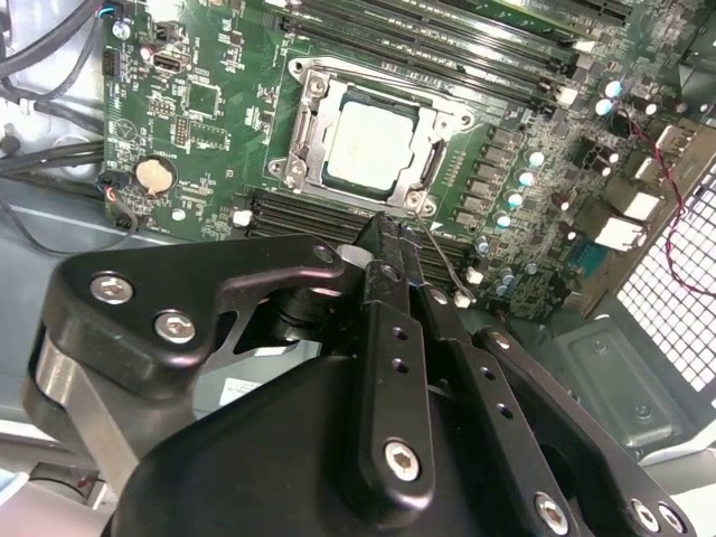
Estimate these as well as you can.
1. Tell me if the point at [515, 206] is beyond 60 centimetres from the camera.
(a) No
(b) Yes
a
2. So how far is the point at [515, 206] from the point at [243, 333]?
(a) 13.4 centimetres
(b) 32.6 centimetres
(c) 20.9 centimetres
c
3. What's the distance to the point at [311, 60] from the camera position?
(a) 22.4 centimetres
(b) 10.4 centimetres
a
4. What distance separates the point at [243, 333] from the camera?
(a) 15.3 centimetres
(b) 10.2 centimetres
b
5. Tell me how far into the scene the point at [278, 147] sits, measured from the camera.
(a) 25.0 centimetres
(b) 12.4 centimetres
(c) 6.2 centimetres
a
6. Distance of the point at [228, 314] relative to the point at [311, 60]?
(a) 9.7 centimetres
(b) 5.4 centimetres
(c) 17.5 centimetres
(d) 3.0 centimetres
c
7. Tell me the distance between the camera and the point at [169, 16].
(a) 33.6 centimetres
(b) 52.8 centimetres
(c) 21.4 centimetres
c
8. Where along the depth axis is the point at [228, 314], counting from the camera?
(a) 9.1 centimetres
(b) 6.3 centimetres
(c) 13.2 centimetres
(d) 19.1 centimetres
a
